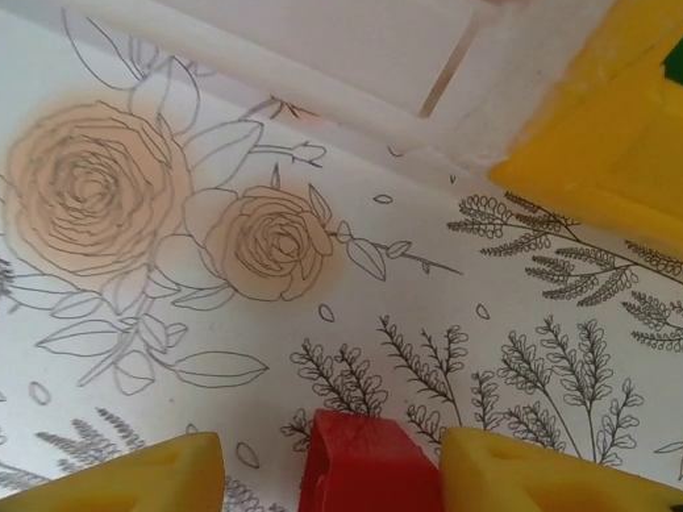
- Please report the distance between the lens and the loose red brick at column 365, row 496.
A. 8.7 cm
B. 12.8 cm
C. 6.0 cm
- A.
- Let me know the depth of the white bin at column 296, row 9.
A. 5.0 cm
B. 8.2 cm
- B.
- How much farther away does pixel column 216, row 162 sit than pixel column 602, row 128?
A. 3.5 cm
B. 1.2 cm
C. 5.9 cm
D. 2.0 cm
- A.
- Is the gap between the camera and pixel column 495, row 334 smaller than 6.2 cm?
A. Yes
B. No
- B.
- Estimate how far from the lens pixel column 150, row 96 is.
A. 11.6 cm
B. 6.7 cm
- A.
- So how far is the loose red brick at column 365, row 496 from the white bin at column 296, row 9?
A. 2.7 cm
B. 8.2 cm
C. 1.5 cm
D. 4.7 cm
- B.
